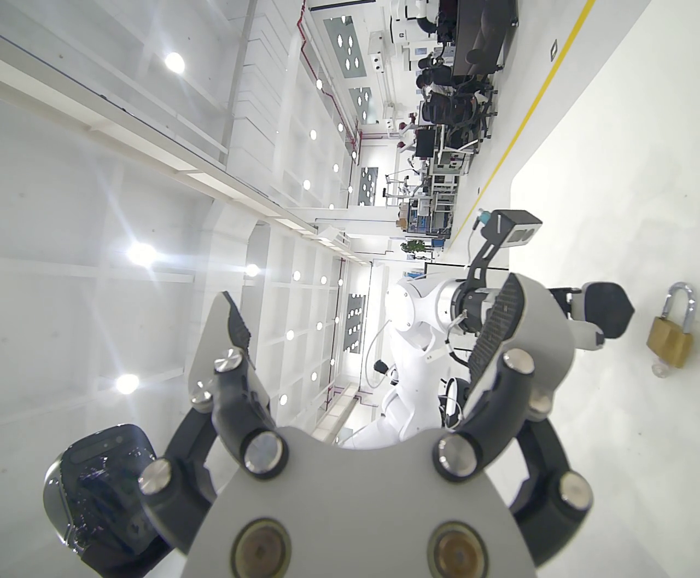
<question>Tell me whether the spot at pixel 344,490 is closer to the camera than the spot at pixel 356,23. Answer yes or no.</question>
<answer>yes</answer>
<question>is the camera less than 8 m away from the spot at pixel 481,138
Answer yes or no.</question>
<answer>yes</answer>
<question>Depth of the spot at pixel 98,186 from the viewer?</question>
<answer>approx. 2.28 m</answer>
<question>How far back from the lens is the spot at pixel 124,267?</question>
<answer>approx. 2.54 m</answer>
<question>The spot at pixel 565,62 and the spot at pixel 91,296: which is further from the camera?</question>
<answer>the spot at pixel 91,296</answer>
